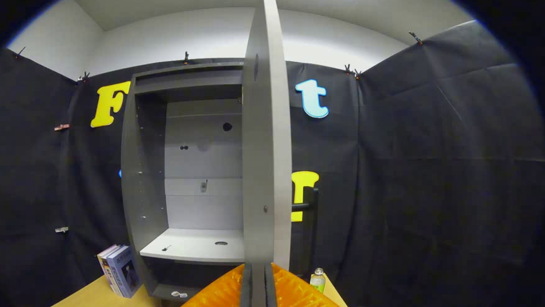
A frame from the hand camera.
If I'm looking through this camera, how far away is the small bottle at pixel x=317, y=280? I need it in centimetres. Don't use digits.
fifty-seven centimetres
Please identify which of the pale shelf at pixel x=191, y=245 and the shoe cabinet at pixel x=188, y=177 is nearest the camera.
the pale shelf
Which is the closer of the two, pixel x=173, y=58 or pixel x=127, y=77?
pixel x=127, y=77
